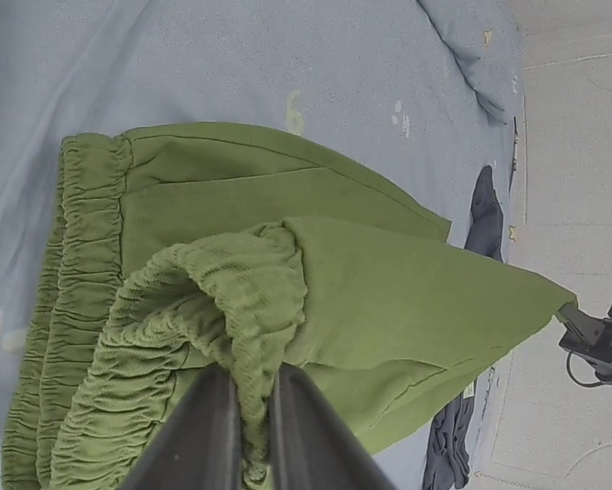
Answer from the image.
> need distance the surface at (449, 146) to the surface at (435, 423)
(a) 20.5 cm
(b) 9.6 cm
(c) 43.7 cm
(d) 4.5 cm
(c) 43.7 cm
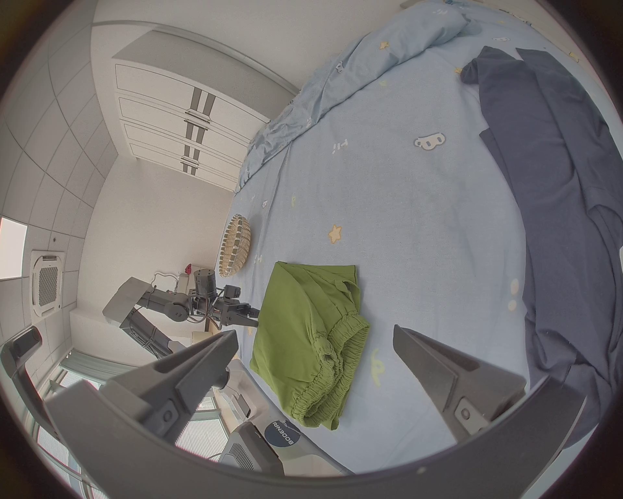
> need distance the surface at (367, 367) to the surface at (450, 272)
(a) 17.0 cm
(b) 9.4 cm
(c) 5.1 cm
(a) 17.0 cm
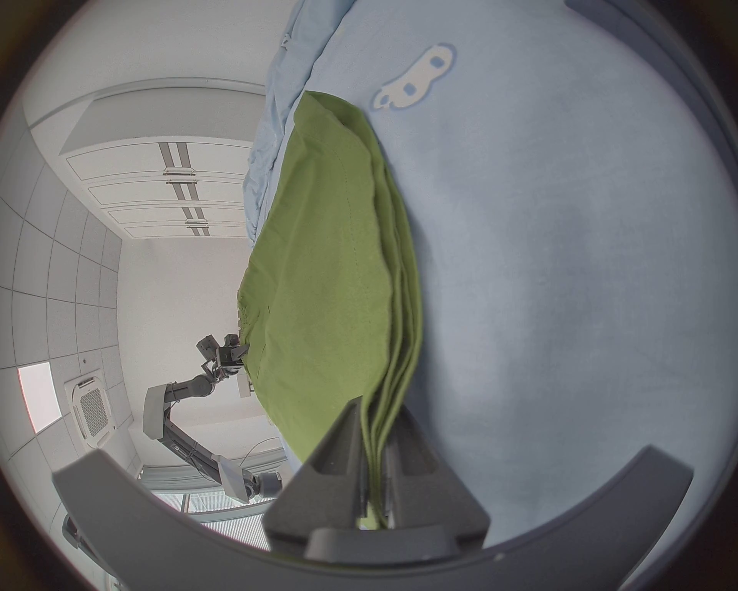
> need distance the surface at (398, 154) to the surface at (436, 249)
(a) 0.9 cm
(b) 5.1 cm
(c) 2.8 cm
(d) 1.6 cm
(b) 5.1 cm
